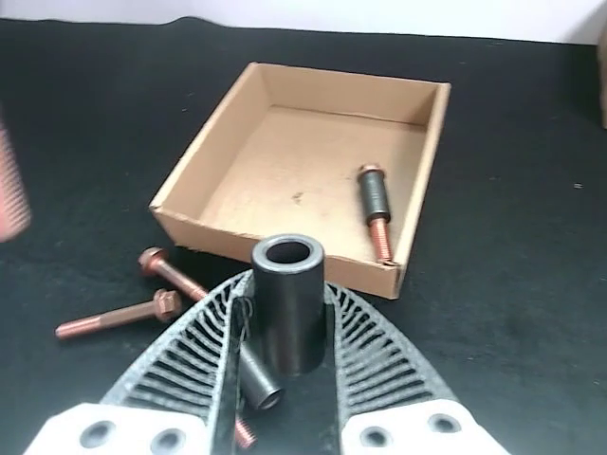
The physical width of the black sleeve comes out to 0.8 inches.
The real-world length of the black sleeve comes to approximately 1.6 inches.
